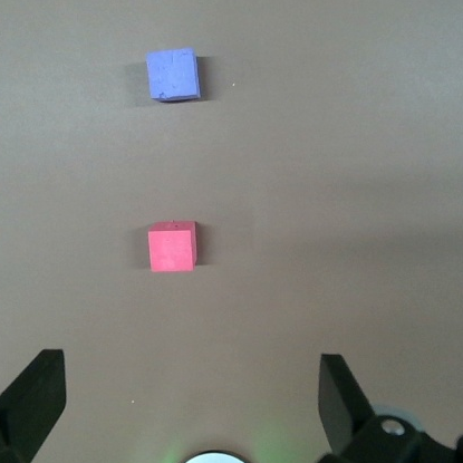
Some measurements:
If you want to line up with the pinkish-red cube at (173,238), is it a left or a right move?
Easy: left.
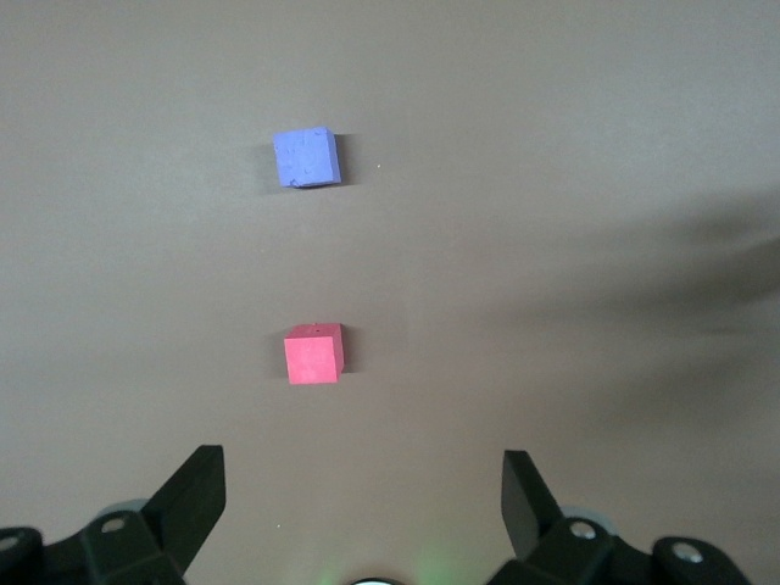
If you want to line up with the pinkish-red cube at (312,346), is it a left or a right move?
Easy: left.
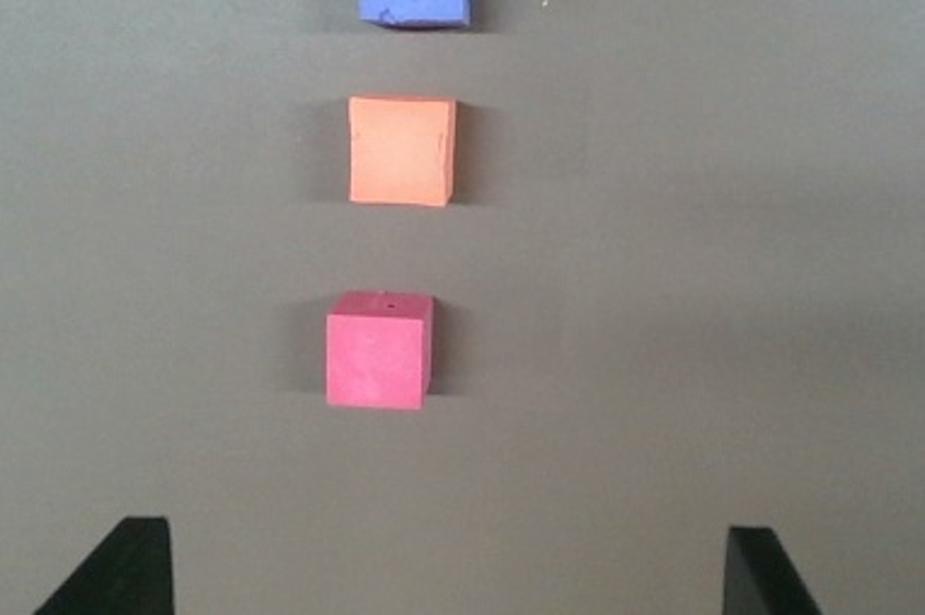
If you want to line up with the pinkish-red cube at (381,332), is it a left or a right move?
Easy: left.
